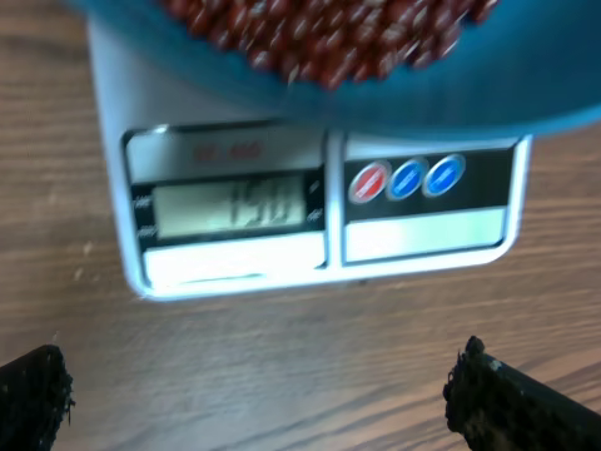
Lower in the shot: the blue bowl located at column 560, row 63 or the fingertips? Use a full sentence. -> The fingertips are lower in the shot.
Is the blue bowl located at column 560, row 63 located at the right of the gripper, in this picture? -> Yes.
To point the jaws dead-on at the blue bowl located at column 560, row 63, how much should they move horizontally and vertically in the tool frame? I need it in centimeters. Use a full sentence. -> In gripper coordinates, pointing the fingers straight at the blue bowl located at column 560, row 63 calls for a shift of 6.3 cm to the right and 6.6 cm up.
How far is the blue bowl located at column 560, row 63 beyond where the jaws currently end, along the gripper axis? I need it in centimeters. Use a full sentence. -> In the gripper's forward direction, the gap from the tips to the blue bowl located at column 560, row 63 measures 2.2 cm.
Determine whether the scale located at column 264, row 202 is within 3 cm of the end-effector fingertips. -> No.
